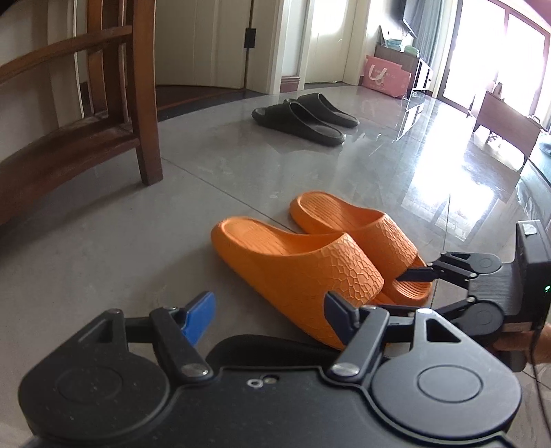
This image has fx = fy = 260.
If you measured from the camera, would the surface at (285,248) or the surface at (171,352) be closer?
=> the surface at (171,352)
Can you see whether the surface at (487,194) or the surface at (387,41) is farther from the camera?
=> the surface at (387,41)
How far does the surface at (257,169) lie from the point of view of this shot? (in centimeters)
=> approx. 49.2 cm
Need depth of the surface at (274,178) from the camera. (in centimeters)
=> approx. 47.3 cm
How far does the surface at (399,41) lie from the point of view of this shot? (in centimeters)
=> approx. 151.0 cm
